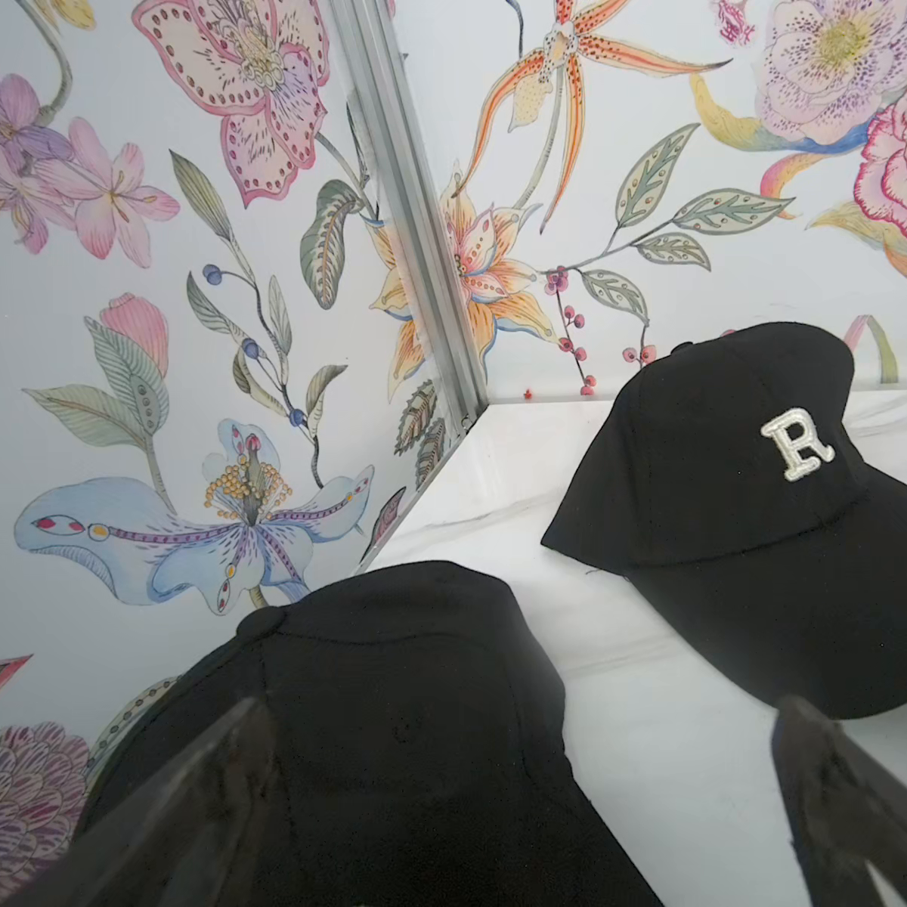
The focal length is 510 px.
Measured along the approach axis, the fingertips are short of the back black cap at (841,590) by 111 mm.
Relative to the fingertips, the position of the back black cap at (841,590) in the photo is higher.
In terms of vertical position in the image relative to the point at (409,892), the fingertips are further up.
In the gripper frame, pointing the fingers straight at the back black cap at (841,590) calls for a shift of 141 mm to the right and 69 mm down.
